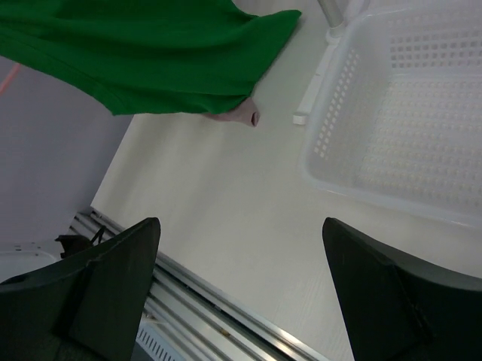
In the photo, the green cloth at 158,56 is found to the left of the gripper.
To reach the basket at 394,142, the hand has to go right.
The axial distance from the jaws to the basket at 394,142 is 23.5 cm.
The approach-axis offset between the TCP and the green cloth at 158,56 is 35.2 cm.
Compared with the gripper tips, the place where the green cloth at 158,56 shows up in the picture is higher.
